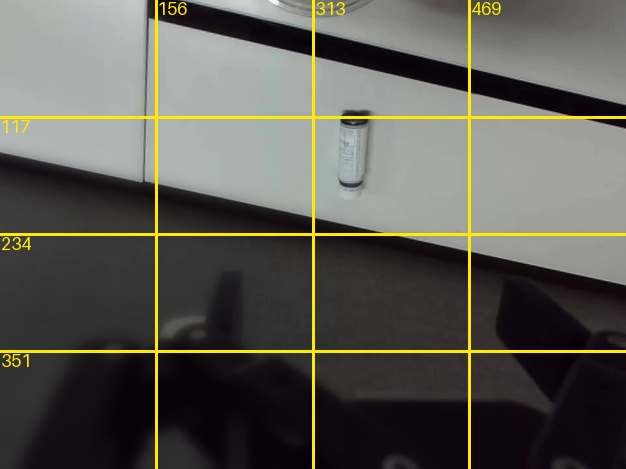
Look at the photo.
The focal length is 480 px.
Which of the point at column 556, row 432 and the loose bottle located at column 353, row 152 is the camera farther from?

loose bottle located at column 353, row 152

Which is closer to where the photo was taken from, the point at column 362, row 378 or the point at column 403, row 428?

point at column 403, row 428

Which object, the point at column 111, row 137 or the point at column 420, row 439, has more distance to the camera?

point at column 111, row 137

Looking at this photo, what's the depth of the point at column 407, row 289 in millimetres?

478

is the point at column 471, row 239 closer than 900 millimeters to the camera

yes

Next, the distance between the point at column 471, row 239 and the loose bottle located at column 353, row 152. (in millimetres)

167

